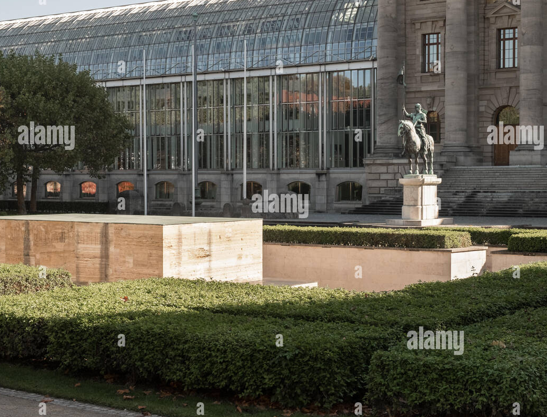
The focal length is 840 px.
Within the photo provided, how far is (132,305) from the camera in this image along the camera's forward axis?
15.4 metres

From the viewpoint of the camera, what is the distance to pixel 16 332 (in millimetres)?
14792

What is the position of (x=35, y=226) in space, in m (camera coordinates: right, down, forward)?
(-6.85, 0.53, 24.11)

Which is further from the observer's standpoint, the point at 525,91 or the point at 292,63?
the point at 292,63

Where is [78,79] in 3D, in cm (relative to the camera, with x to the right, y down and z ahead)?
(-1425, -944, 6139)

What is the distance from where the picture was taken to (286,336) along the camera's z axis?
41.6 feet

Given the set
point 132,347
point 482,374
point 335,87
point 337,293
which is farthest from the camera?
point 335,87

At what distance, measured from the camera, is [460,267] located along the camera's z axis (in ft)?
88.1

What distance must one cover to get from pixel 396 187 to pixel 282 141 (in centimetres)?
1471

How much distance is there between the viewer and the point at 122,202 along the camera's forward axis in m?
71.5

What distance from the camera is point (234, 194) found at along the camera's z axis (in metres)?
75.7

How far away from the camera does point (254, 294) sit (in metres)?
17.2

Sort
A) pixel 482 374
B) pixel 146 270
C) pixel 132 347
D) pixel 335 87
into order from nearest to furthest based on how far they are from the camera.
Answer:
pixel 482 374
pixel 132 347
pixel 146 270
pixel 335 87

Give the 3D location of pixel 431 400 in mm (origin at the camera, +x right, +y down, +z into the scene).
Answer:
(2065, 2519, 10864)

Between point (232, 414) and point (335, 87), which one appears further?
point (335, 87)

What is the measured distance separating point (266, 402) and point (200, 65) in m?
69.2

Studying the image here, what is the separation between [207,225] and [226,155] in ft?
178

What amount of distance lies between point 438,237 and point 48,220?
12268 millimetres

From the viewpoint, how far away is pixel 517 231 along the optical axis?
99.1 ft

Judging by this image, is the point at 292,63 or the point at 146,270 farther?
the point at 292,63

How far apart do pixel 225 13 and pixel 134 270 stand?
61.7 metres

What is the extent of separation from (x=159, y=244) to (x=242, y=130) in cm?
5641

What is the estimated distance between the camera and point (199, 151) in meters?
78.8
